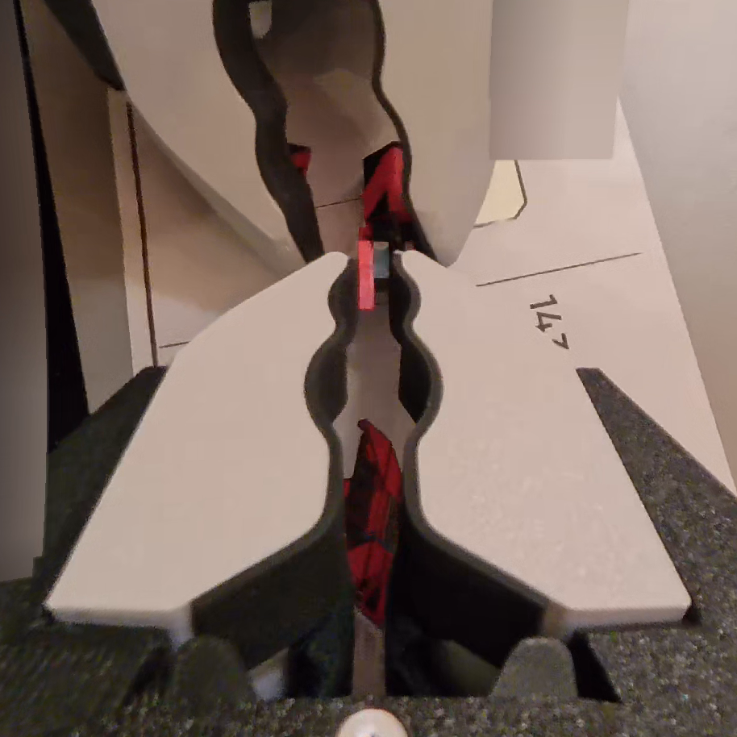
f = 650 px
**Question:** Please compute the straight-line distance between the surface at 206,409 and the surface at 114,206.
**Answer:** Around 97 mm

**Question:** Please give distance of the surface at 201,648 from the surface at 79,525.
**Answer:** Around 22 mm

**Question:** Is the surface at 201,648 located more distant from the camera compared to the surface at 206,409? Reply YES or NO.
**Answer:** NO

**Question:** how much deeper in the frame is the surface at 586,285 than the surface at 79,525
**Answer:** Around 70 mm

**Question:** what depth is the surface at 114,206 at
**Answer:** Around 162 mm

